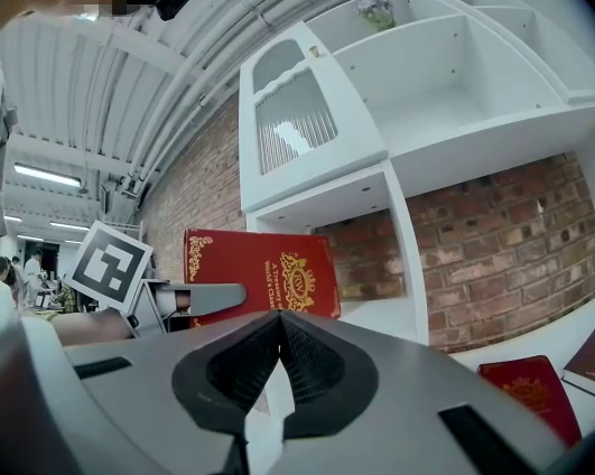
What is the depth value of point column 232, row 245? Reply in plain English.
From where the picture was taken, point column 232, row 245 is about 21.8 centimetres away.
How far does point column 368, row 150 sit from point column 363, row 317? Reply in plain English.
Point column 368, row 150 lies at a distance from point column 363, row 317 of about 30.9 centimetres.
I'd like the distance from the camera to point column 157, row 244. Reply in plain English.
Point column 157, row 244 appears at a camera distance of 158.7 centimetres.
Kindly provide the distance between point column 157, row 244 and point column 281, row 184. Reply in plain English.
Measured point to point, point column 157, row 244 and point column 281, row 184 are 205.4 centimetres apart.
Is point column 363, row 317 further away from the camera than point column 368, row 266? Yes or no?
no
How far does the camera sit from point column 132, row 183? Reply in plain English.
The depth of point column 132, row 183 is 174.4 centimetres.
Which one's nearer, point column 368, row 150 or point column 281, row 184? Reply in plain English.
Of the two, point column 368, row 150 and point column 281, row 184, the one nearest the camera is point column 368, row 150.
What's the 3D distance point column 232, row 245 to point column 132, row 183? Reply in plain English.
Point column 232, row 245 and point column 132, row 183 sit about 289.1 centimetres from each other.
